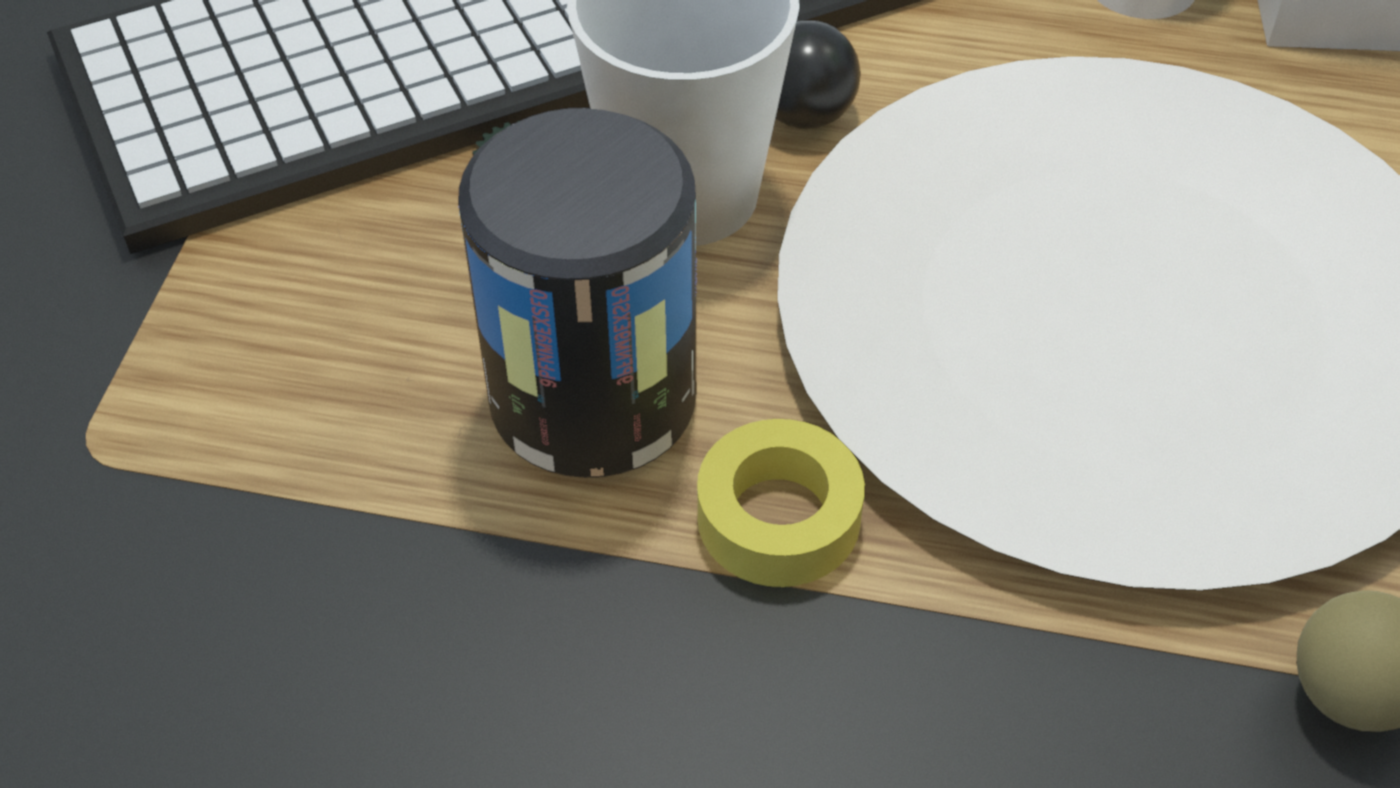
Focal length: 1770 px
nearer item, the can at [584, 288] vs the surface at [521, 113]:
the can at [584, 288]
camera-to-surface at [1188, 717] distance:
55.8 centimetres
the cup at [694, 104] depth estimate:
61.1 centimetres
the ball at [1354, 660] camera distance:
52.7 centimetres
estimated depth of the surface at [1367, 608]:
53.4 centimetres
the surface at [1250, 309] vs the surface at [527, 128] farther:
the surface at [1250, 309]
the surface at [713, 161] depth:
64.1 centimetres
